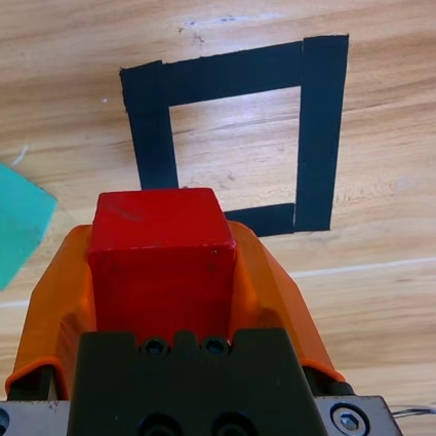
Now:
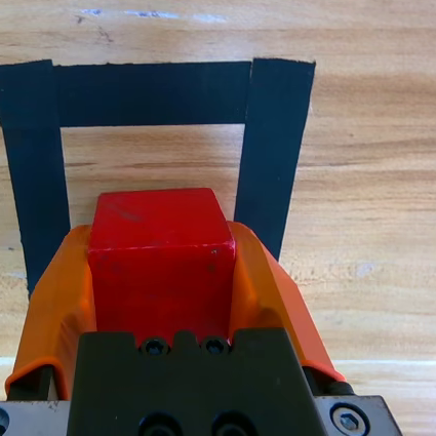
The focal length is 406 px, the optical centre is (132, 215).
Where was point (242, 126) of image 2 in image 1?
[299, 88]
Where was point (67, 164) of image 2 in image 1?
[175, 133]
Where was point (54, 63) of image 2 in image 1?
[163, 62]
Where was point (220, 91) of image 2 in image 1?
[281, 65]
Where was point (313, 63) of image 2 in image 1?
[347, 35]
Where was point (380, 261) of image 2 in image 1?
[414, 176]
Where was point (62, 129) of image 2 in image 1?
[170, 108]
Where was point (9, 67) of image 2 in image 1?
[132, 69]
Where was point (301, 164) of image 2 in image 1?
[345, 109]
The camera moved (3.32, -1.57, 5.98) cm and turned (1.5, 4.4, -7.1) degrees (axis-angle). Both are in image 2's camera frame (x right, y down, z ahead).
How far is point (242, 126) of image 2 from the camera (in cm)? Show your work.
Same point in image 1: (299, 88)
Lens distortion: small
Without the rotation = (299, 88) rotated by (-1.5, -4.4, 7.1) degrees = (276, 122)
Disparity in x = 276 - 242 = 34 px
Pixels from centre = 276 - 132 = 144 px
Depth = (focal length * move right - pixels from centre * move ahead) / disparity = (406 * 3.32 - 144 * 5.98) / 34 = (1347.92 - 861.12) / 34 = 486.8 / 34 = 14.3 cm
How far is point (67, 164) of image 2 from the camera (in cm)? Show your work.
Same point in image 1: (175, 133)
Lens distortion: small
Without the rotation = (175, 133) rotated by (-1.5, -4.4, 7.1) degrees = (153, 148)
Disparity in x = 153 - 67 = 86 px
Pixels from centre = 153 - 132 = 21 px
Depth = (focal length * move right - pixels from centre * move ahead) / disparity = (406 * 3.32 - 21 * 5.98) / 86 = (1347.92 - 125.58) / 86 = 1222.34 / 86 = 14.2 cm
